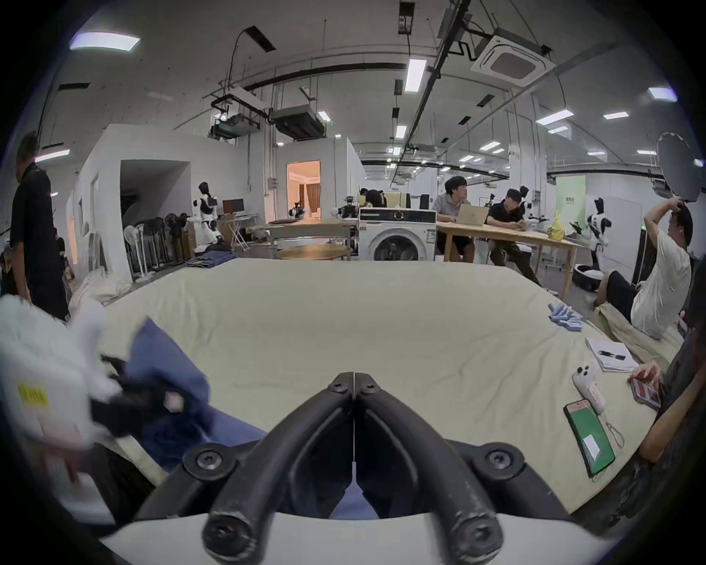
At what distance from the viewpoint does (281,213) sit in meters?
6.24

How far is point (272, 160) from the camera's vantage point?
547.2cm

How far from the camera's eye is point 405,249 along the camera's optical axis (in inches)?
61.75

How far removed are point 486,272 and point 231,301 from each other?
1.14m

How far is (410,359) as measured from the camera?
39.0 centimetres

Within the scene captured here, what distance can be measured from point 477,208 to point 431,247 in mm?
688

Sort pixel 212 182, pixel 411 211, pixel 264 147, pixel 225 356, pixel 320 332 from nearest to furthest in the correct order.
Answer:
pixel 225 356, pixel 320 332, pixel 411 211, pixel 212 182, pixel 264 147

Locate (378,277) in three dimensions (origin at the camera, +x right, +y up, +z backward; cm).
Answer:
(10.6, 2.1, -86.2)

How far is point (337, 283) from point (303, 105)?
17.878 feet

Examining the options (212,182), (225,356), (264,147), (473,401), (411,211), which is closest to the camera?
(473,401)

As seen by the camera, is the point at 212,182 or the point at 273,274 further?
the point at 212,182

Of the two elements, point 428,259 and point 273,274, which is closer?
point 273,274

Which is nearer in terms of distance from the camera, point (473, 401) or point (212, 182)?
point (473, 401)

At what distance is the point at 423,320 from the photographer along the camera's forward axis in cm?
53.1

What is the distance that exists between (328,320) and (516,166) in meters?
7.13

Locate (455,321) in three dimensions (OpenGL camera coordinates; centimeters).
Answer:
(27.6, -10.5, -51.7)

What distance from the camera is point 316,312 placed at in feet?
1.91

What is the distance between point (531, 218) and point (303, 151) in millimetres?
6311

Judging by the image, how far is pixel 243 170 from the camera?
16.949 ft

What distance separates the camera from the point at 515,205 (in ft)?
5.74

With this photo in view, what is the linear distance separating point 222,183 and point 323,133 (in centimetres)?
328.9

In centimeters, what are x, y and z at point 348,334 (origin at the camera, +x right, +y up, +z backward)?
(-1.2, -12.1, -47.8)

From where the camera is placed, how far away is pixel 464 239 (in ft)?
6.66
